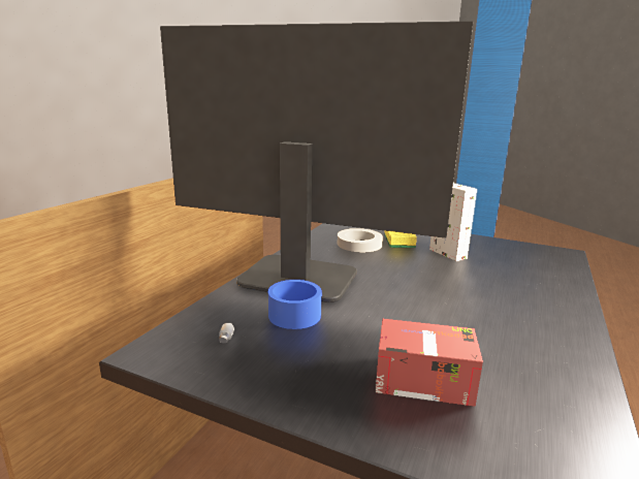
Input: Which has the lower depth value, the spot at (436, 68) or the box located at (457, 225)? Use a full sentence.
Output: Comparing the spot at (436, 68) with the box located at (457, 225), the nearer to the camera is the spot at (436, 68).
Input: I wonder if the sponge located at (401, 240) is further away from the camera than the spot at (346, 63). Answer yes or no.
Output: Yes.
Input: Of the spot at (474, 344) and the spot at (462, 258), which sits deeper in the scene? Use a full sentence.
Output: Between the spot at (474, 344) and the spot at (462, 258), the one lying at greater depth is the spot at (462, 258).
